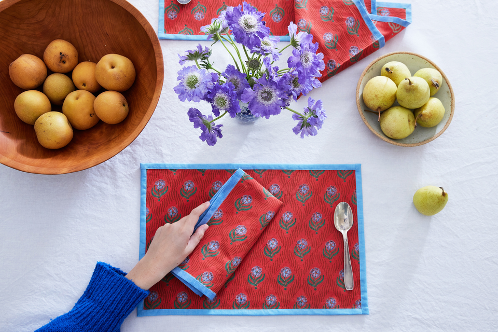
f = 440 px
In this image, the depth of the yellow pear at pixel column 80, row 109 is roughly 82.1 centimetres.
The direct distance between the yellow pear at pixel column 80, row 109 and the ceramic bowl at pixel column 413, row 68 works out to 69.1 centimetres.
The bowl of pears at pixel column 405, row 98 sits 86.2 centimetres from the camera.
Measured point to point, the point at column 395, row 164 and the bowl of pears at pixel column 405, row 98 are 15.9 centimetres apart.
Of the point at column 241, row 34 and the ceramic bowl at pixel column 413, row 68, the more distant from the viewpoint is the ceramic bowl at pixel column 413, row 68.
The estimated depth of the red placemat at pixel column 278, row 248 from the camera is 92.1 centimetres.
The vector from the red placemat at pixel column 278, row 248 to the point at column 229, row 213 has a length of 12.9 centimetres.
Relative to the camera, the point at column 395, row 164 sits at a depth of 95.4 centimetres.
